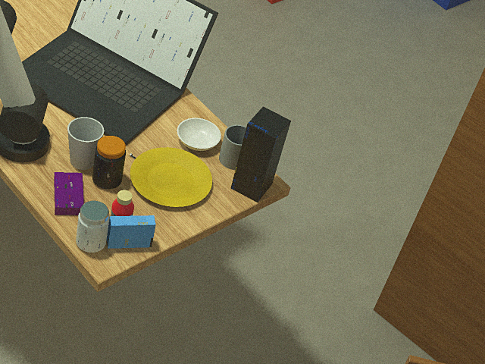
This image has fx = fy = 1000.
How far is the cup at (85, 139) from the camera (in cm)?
221.2
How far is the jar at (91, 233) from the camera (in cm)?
211.8
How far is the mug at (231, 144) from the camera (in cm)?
227.3
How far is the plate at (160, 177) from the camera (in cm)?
224.7
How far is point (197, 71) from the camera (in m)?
3.612
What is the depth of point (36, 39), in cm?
248.9
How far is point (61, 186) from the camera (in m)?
2.128
